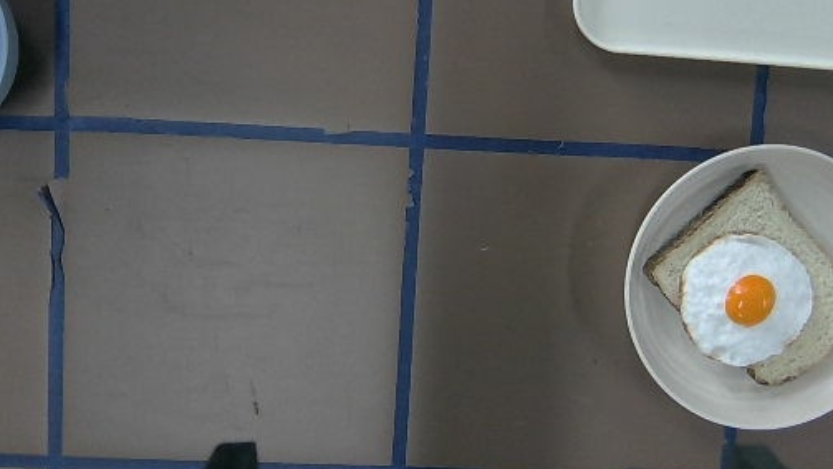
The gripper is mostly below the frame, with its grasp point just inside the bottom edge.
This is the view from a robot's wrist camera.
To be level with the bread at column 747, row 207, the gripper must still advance 37 centimetres.
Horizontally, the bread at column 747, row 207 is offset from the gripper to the right.
